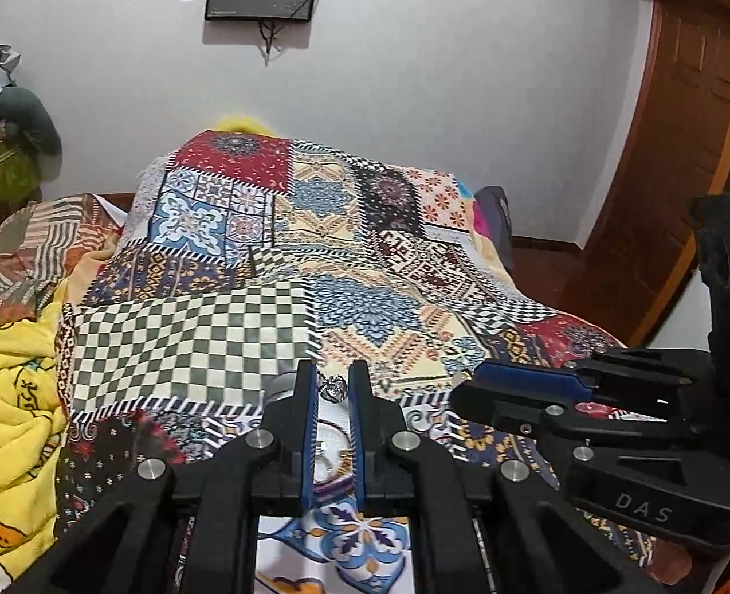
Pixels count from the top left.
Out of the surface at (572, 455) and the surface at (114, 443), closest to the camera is the surface at (572, 455).
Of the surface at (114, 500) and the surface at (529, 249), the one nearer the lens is the surface at (114, 500).
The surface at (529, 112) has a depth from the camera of 145.0 centimeters.
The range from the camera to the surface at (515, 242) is 195.9 centimeters.
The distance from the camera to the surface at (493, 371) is 16.3 centimeters.
